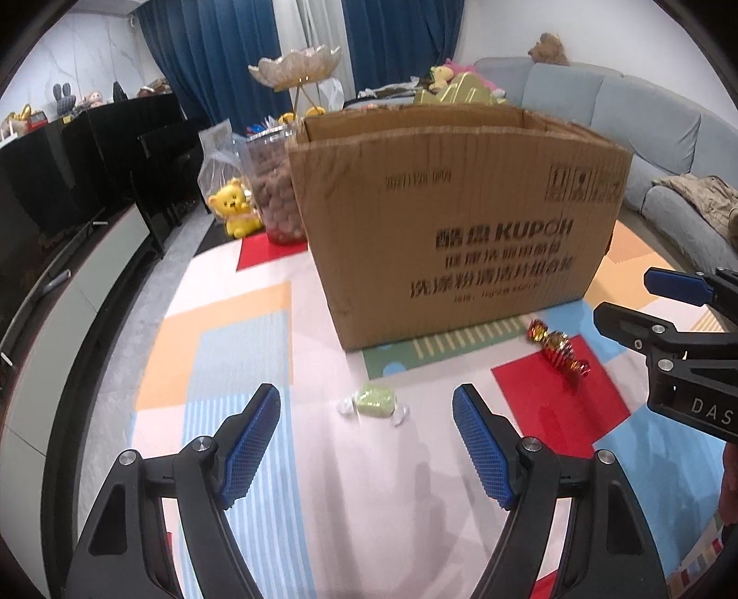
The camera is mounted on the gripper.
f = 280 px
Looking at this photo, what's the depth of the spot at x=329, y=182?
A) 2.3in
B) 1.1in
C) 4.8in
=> C)
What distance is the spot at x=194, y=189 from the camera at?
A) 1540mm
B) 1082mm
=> A)
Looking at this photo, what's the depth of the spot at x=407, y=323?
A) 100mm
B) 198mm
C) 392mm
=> B)
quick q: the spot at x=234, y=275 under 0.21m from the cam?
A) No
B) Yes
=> A)
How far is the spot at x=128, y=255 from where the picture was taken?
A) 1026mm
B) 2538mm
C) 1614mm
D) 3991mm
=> A)
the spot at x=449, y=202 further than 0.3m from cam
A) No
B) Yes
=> A)
